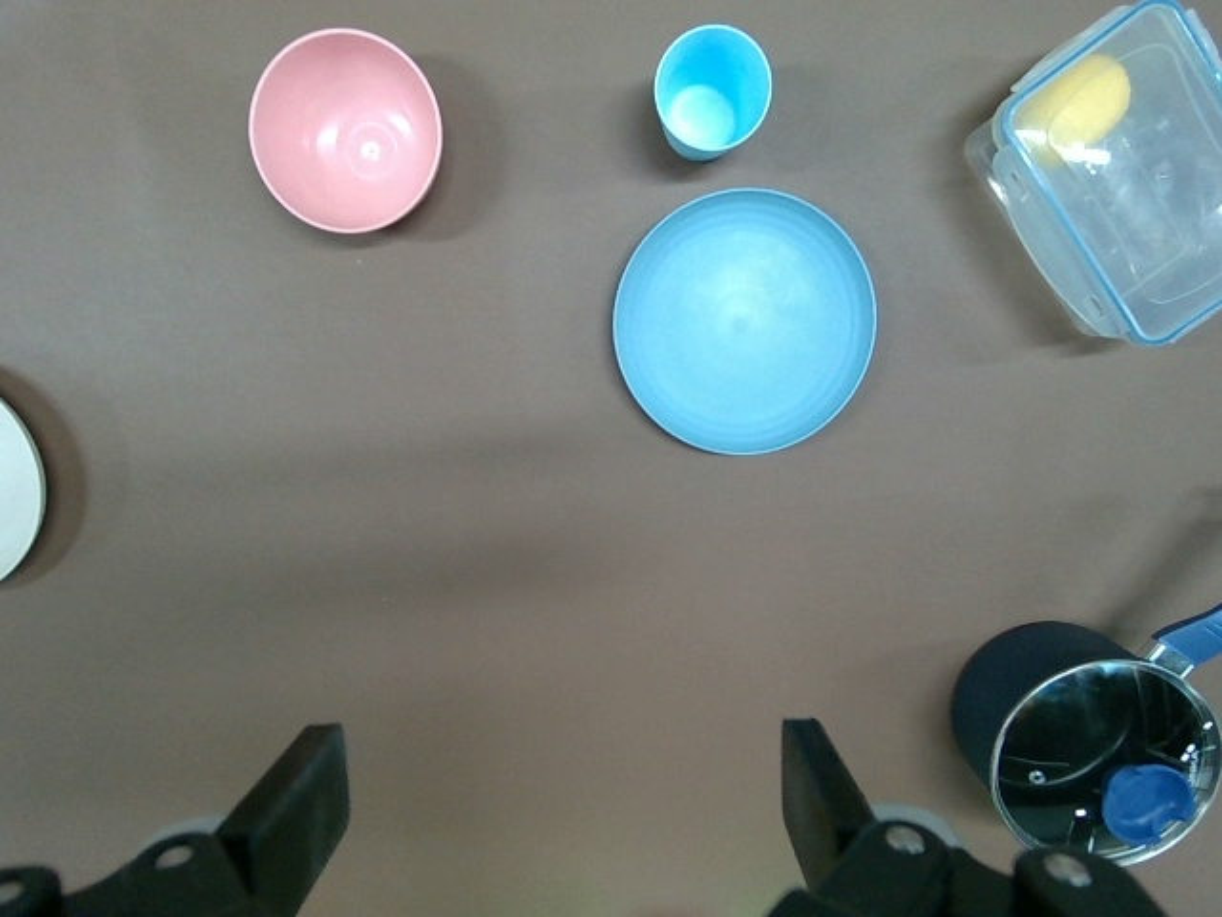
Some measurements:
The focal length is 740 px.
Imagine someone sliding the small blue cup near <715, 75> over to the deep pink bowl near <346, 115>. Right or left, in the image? Left.
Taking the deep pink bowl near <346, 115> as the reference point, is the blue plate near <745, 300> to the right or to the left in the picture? Right.
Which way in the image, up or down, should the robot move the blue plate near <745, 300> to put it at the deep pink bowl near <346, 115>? Up.
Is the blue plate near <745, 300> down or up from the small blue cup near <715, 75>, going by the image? Down.
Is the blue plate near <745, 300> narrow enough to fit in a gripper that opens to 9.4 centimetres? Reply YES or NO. NO.
